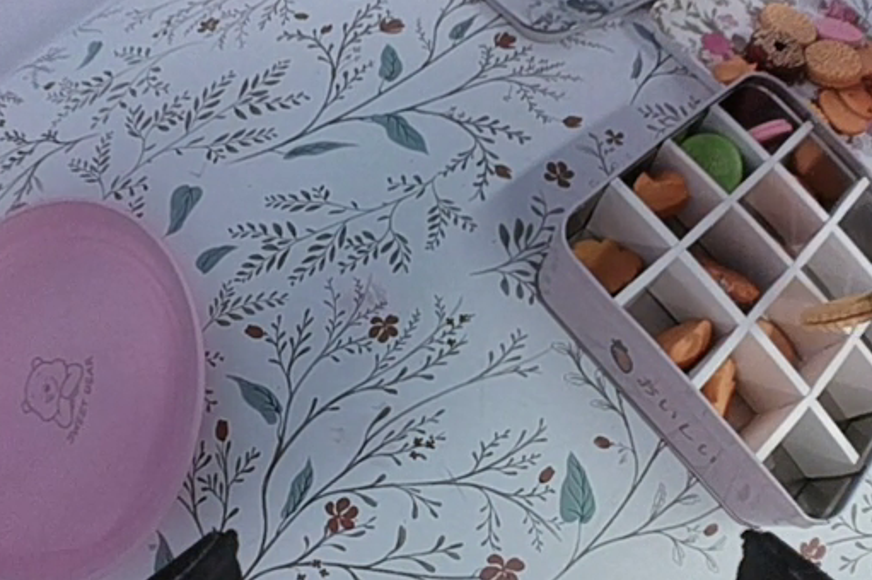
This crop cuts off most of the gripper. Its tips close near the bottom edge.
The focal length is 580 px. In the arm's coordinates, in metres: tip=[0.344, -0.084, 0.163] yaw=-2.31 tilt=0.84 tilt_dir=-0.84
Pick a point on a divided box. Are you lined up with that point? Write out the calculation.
Divided box: at (753, 458)
Spot straight below the gripper: (452, 532)
Offset right in the picture ≈ 0.114 m
Offset up in the picture ≈ 0.026 m
Picture right, in the arm's axes = (cos(yaw), sin(yaw)) = (cos(-2.31), sin(-2.31)) = (-0.674, -0.739)
Picture up, in the arm's axes = (-sin(yaw), cos(yaw)) = (0.739, -0.674)
Move = offset right * picture right + offset up * picture up = 0.114 * (-0.674, -0.739) + 0.026 * (0.739, -0.674) = (-0.058, -0.102) m
Target = tip + move = (0.344, -0.084) + (-0.058, -0.102) = (0.286, -0.186) m
Distance to move = sqrt((-0.058)^2 + (-0.102)^2) = 0.117 m
Lined up (within 0.02 m)? 0.117 >= 0.02, so no
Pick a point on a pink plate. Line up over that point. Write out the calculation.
Pink plate: at (74, 336)
Spot straight below the gripper: (452, 532)
Offset right in the picture ≈ -0.199 m
Offset up in the picture ≈ 0.079 m
Picture right, in the arm's axes = (cos(yaw), sin(yaw)) = (cos(-2.31), sin(-2.31)) = (-0.674, -0.739)
Picture up, in the arm's axes = (-sin(yaw), cos(yaw)) = (0.739, -0.674)
Move = offset right * picture right + offset up * picture up = -0.199 * (-0.674, -0.739) + 0.079 * (0.739, -0.674) = (0.193, 0.094) m
Target = tip + move = (0.344, -0.084) + (0.193, 0.094) = (0.537, 0.010) m
Distance to move = sqrt(0.193^2 + 0.094^2) = 0.215 m
Lined up before the move (within 0.02 m)? 0.215 >= 0.02, so no
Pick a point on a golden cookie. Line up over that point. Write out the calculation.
Golden cookie: at (831, 63)
Spot straight below the gripper: (452, 532)
Offset right in the picture ≈ 0.266 m
Offset up in the picture ≈ 0.293 m
Picture right, in the arm's axes = (cos(yaw), sin(yaw)) = (cos(-2.31), sin(-2.31)) = (-0.674, -0.739)
Picture up, in the arm's axes = (-sin(yaw), cos(yaw)) = (0.739, -0.674)
Move = offset right * picture right + offset up * picture up = 0.266 * (-0.674, -0.739) + 0.293 * (0.739, -0.674) = (0.037, -0.394) m
Target = tip + move = (0.344, -0.084) + (0.037, -0.394) = (0.381, -0.478) m
Distance to move = sqrt(0.037^2 + (-0.394)^2) = 0.396 m
Lined up before the move (within 0.02 m)? 0.396 >= 0.02, so no
